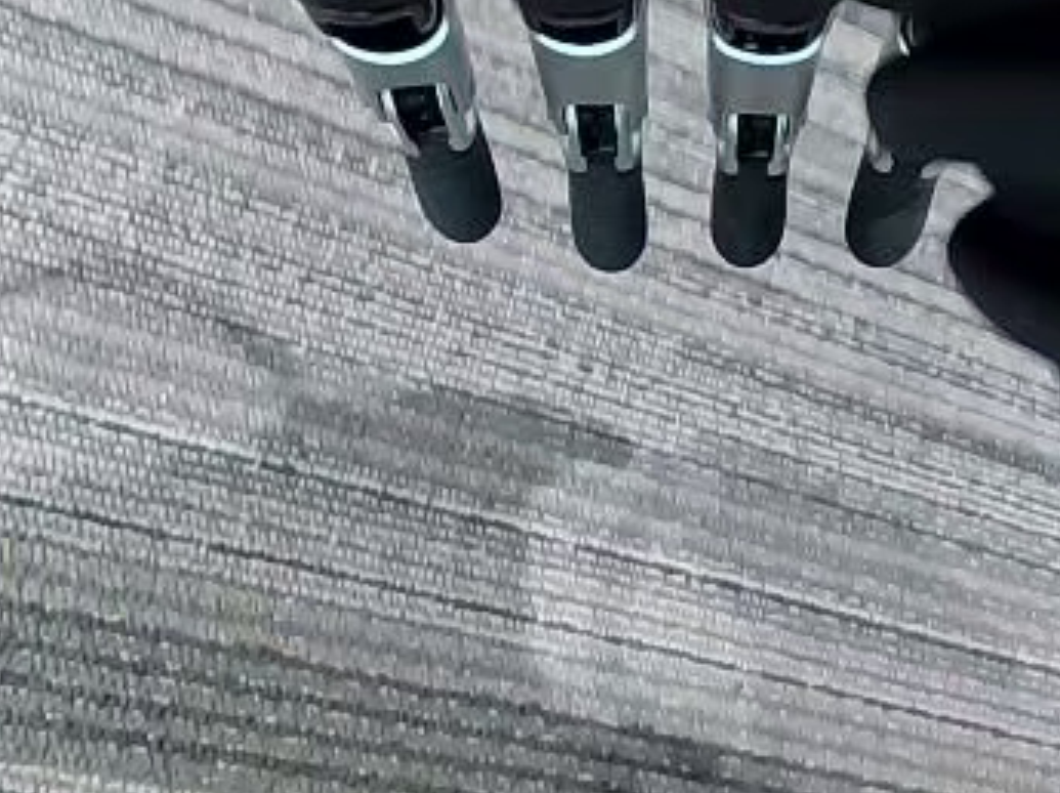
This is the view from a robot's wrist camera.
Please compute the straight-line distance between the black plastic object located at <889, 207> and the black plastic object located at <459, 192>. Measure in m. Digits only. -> 0.078
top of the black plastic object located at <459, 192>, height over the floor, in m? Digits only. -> 0.182
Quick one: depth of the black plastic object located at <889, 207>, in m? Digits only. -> 0.177
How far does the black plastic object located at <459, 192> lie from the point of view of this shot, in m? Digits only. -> 0.166
